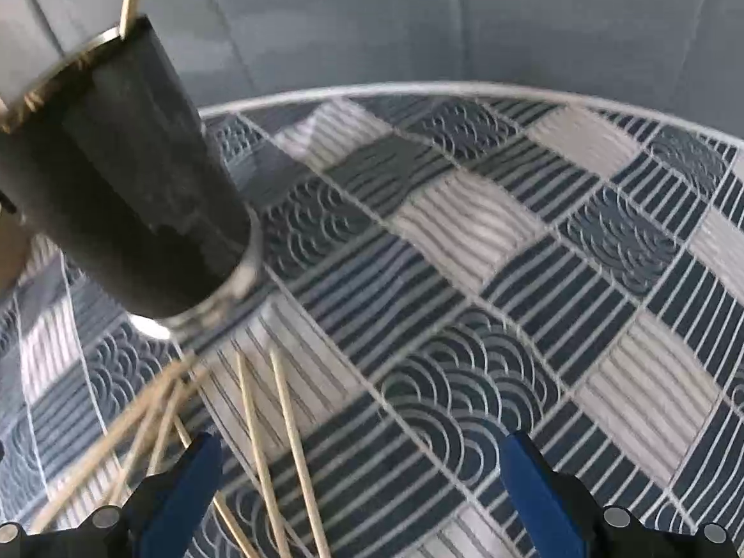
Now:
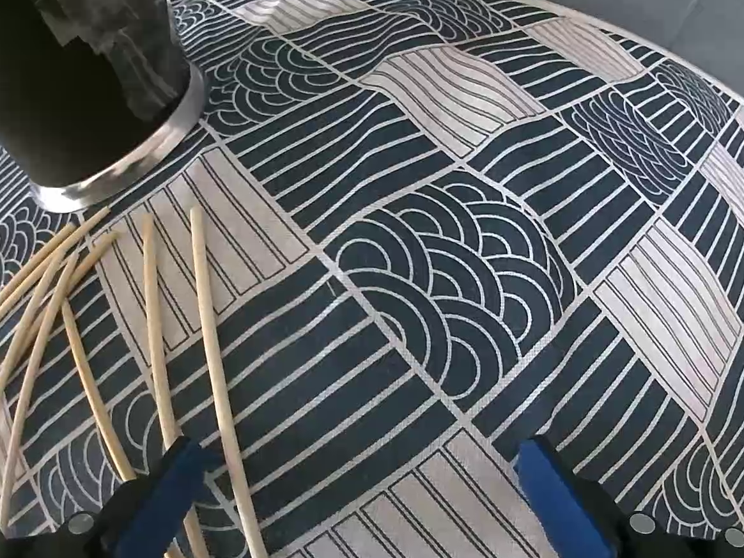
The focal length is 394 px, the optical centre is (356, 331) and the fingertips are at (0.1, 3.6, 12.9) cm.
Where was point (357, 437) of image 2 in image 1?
[399, 514]
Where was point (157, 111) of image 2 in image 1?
[230, 266]
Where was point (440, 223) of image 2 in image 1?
[456, 355]
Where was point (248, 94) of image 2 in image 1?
[300, 239]
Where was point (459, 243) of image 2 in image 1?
[471, 369]
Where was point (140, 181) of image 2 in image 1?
[226, 323]
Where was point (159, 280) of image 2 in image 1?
[255, 408]
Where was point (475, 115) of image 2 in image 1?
[484, 247]
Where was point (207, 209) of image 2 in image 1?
[283, 350]
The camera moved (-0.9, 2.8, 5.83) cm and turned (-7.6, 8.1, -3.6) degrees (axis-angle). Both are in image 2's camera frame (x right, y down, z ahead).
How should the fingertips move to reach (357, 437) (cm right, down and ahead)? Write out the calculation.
In image 1: (399, 514)
Lens distortion: too large to triangulate
Estimated depth ≈ 11.6 cm
Right of the camera = (x - centre x) * depth / focal length = (357 - 356) * 11.6 / 394 = 0.0 cm
Down from the camera = (y - centre y) * depth / focal length = (437 - 331) * 11.6 / 394 = 3.1 cm
Offset = (right, down, depth) - fingertips = (0.0, 3.1, 11.6) - (0.1, 3.6, 12.9) = (-0.1, -0.5, -1.3) cm
Would closing now pinch that exact spot? yes
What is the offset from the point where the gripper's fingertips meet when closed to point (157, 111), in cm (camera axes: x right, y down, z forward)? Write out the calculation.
In image 1: (230, 266)
Lens distortion: too large to triangulate
Estimated depth ≈ 14.3 cm
Right of the camera ≈ -9.1 cm
Down from the camera ≈ -10.1 cm
Offset = (right, down, depth) - fingertips = (-9.1, -10.1, 14.3) - (0.1, 3.6, 12.9) = (-9.2, -13.7, 1.4) cm
Would closing now pinch that exact spot? no
